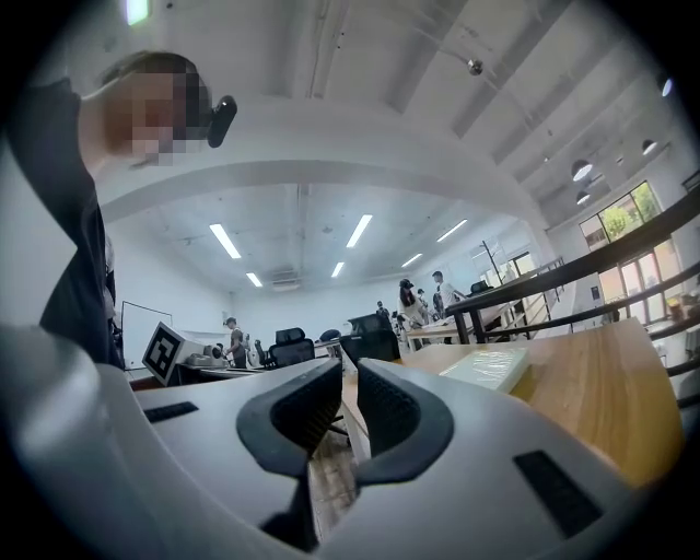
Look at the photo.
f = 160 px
How far does the point at (278, 148) lie from the point of view of this shot? Use a full sentence. Answer: The range from the camera to the point at (278, 148) is 1.00 m.
Could you check which is nearer to the camera, the point at (466, 186) or the point at (280, 278)? Use a full sentence. Answer: Of the point at (466, 186) and the point at (280, 278), the camera is closer to the point at (466, 186).
Checking: how far is the point at (354, 270) from my camera right now? Use a full sentence. Answer: The point at (354, 270) appears at a camera distance of 6.52 m.
